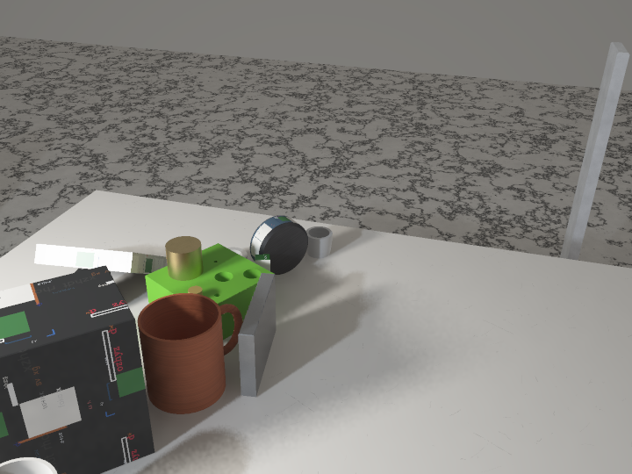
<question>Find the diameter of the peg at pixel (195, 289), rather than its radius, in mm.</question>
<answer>17</answer>
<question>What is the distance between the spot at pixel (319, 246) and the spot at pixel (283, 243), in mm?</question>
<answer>77</answer>
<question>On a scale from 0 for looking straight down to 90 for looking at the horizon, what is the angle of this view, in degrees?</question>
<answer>61</answer>
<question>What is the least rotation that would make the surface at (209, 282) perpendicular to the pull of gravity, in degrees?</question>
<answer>0</answer>
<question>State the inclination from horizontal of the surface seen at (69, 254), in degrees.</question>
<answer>57</answer>
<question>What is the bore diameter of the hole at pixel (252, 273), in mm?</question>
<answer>24</answer>
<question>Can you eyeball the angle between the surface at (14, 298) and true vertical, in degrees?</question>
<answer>90</answer>
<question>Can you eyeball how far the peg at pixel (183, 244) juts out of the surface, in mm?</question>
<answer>41</answer>
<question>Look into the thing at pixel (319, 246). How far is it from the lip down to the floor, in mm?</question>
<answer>33</answer>
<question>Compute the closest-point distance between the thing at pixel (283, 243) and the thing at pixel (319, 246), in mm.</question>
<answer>15</answer>
